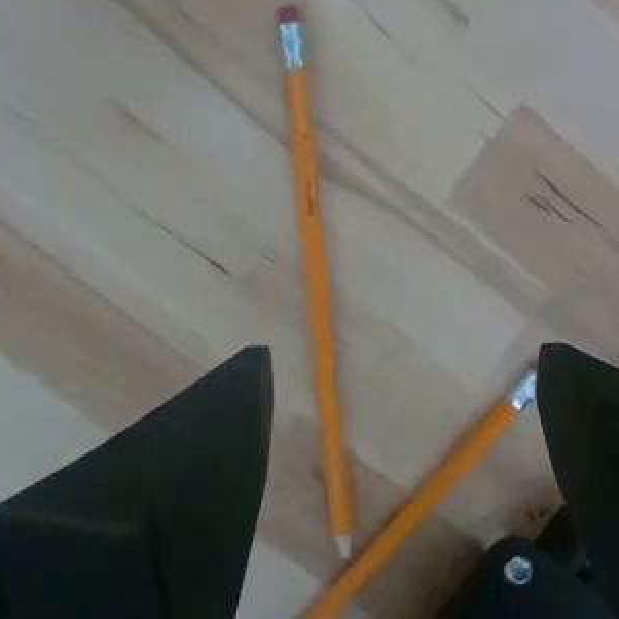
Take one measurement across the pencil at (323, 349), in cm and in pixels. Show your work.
Actual span ≈ 19.5 cm
Opposite edges: (288, 6), (345, 559)
Span in pixels = √((345 - 288)² + (559 - 6)²) = 556 px
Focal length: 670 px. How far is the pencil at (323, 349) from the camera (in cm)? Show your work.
Depth = focal length × actual span / span in pixels = 670 × 19.5 / 556 = 23.5 cm
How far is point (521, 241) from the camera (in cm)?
24.1
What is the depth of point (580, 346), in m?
0.248
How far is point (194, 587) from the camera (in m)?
0.069
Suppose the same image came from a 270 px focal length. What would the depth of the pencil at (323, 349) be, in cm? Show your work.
Depth = focal length × actual span / span in pixels = 270 × 19.5 / 556 = 9.5 cm
